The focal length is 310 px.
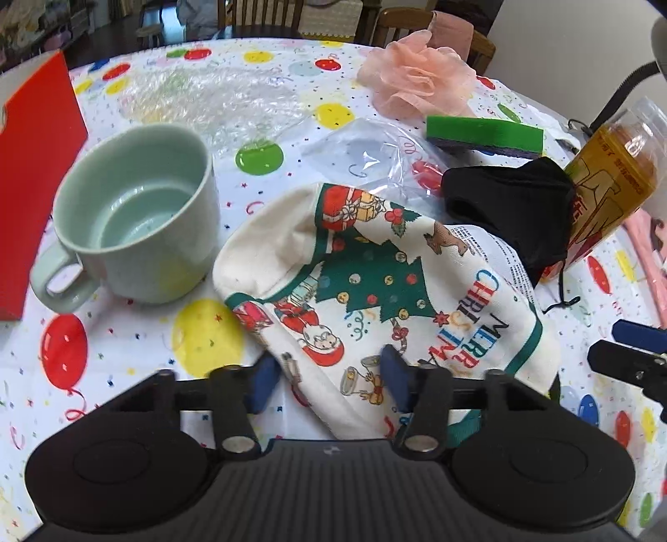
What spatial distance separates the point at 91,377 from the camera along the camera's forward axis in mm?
137

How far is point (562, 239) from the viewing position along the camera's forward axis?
18.5cm

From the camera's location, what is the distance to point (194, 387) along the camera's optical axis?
3.37 inches

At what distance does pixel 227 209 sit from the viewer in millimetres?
208

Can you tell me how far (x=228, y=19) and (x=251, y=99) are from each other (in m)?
1.512

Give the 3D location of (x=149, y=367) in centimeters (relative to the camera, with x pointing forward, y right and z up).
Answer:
(15.0, -10.1, -5.0)

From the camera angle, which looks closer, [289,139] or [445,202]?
[445,202]

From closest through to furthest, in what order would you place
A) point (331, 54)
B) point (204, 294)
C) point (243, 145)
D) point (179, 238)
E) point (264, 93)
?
point (179, 238)
point (204, 294)
point (243, 145)
point (264, 93)
point (331, 54)

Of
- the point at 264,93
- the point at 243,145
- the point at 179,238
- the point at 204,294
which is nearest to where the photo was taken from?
the point at 179,238

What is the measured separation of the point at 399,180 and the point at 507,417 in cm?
22.5

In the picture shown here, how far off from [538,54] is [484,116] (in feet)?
2.049

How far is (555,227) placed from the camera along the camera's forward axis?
0.613ft

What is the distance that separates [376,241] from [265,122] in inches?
7.35

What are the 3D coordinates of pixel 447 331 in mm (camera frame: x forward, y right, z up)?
(148, 59, -27)

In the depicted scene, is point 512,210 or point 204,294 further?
point 512,210

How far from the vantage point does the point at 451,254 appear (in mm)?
142

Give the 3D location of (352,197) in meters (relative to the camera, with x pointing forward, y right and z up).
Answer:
(0.149, 0.011, 0.039)

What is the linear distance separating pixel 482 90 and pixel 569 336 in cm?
43.9

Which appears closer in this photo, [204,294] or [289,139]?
[204,294]

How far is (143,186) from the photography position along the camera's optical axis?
162mm

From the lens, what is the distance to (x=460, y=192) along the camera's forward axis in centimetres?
21.3

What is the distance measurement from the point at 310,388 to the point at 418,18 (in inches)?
40.19

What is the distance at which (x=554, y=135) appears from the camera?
40.2cm
